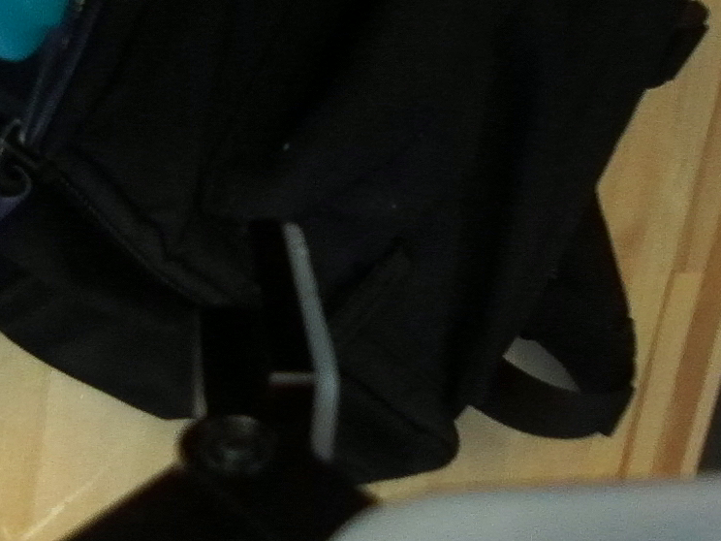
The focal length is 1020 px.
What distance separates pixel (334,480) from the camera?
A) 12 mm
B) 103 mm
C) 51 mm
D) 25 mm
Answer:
B
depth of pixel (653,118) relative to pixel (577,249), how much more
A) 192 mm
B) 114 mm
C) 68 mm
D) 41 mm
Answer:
C
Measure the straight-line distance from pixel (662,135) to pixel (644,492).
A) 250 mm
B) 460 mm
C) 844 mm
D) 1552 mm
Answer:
B
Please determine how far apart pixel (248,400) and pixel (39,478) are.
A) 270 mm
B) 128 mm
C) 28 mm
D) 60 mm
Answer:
A
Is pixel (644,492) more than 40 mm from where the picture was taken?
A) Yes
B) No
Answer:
A
